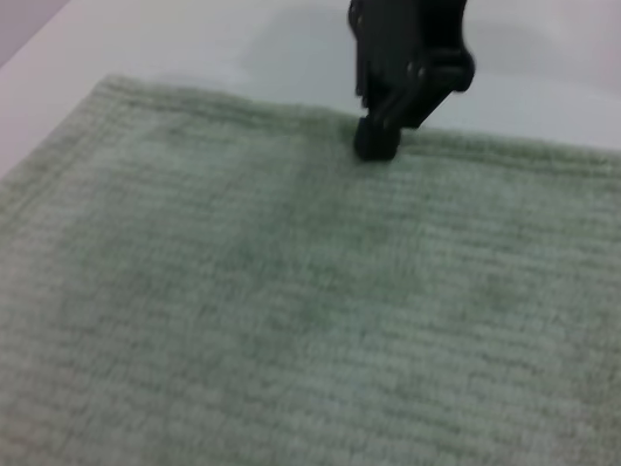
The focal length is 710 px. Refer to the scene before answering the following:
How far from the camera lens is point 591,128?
0.363 metres

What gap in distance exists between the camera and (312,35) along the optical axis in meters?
0.443

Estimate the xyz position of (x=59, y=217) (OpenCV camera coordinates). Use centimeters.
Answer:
(-11.8, -0.7, 33.1)

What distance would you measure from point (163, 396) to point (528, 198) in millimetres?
183

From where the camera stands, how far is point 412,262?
0.304 meters

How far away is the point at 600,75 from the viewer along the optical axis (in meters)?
0.396

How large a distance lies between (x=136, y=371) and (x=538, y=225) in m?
0.181

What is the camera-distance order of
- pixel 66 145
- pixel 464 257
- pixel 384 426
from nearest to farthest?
1. pixel 384 426
2. pixel 464 257
3. pixel 66 145

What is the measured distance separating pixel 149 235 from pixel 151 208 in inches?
0.71

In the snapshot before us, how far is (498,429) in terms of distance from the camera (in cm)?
24.8

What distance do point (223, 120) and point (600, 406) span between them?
0.228 meters

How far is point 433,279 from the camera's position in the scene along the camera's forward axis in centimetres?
29.6

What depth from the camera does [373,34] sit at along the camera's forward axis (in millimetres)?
330

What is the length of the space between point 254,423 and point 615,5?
0.354 m

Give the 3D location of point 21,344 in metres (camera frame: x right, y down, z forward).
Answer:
(-0.114, 0.044, 0.280)

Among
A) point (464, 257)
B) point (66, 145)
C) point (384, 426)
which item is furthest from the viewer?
point (66, 145)

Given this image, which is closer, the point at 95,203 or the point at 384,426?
the point at 384,426

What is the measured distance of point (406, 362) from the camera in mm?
268

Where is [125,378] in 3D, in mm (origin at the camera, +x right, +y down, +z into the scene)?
(-70, 55, 267)

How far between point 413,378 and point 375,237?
7.4 cm

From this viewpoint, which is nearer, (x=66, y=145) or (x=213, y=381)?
(x=213, y=381)

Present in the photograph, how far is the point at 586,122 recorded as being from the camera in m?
0.367
